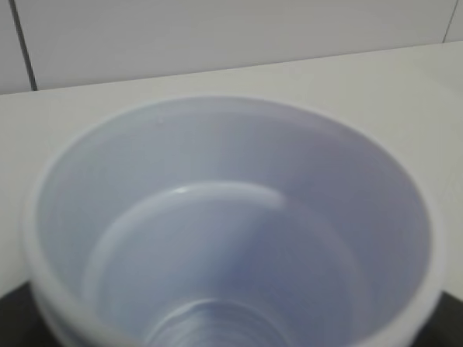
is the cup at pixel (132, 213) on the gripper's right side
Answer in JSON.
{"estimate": false}

